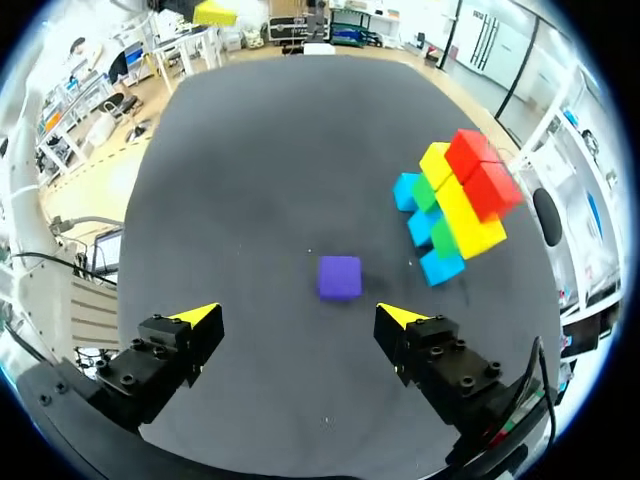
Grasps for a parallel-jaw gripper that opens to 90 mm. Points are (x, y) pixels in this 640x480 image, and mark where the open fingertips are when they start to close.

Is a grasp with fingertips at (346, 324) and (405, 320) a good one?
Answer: No

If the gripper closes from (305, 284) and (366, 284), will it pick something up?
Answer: Yes

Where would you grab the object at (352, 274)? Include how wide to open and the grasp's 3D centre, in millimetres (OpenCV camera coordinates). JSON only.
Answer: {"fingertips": [[304, 282], [367, 282]], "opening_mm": 53, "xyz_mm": [24, 41, 170]}

